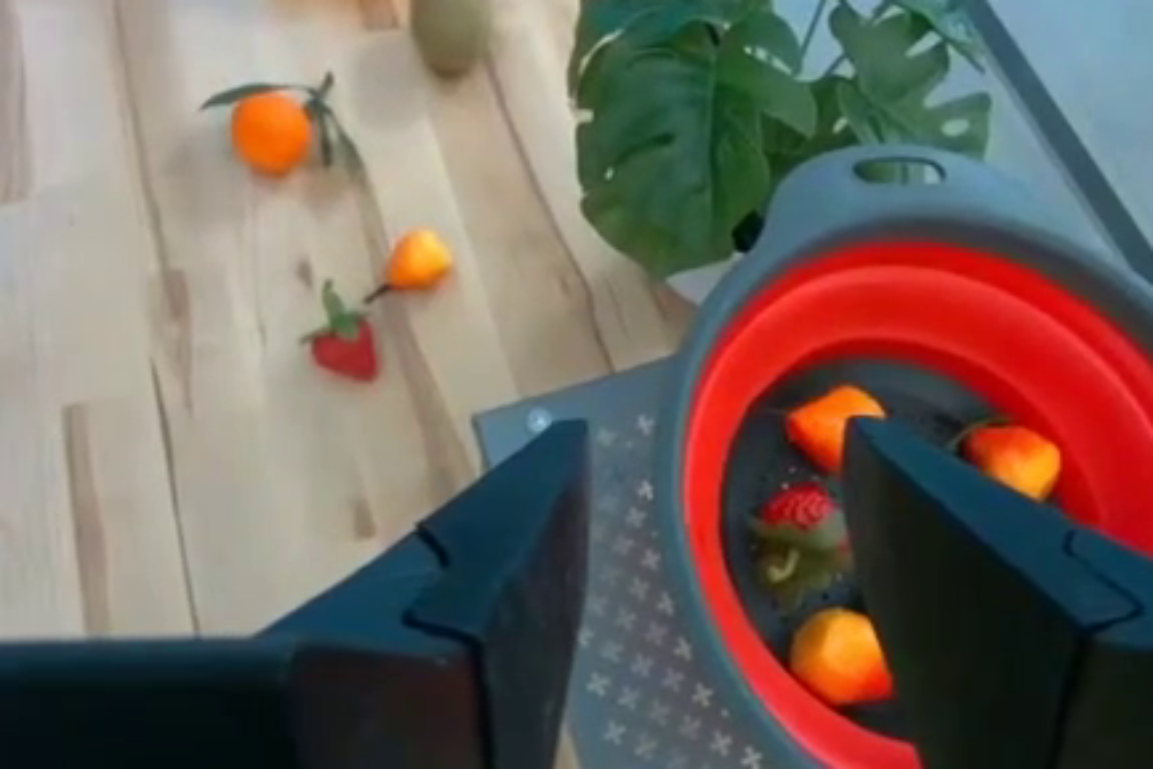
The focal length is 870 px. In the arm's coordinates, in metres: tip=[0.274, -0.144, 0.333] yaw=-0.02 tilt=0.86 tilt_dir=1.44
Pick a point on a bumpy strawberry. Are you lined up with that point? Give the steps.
Bumpy strawberry: pixel (797, 525)
Where the gripper would land if lowered vertically: (610, 666)
Gap right in the picture ≈ 0.058 m
Gap up in the picture ≈ 0.041 m
Picture right, in the arm's axes = (cos(yaw), sin(yaw)) = (cos(-0.02), sin(-0.02)) = (1.000, -0.020)
Picture up, in the arm's axes = (-sin(yaw), cos(yaw)) = (0.020, 1.000)
Move = gap right × picture right + gap up × picture up = 0.058 × (1.000, -0.020) + 0.041 × (0.020, 1.000) = (0.059, 0.040) m
New position = tip + move = (0.274, -0.144) + (0.059, 0.040) = (0.333, -0.104) m
Distance to move = √(0.059² + 0.040²) = 0.071 m
Lined up (within 0.02 m)? 0.071 ≥ 0.02, so no
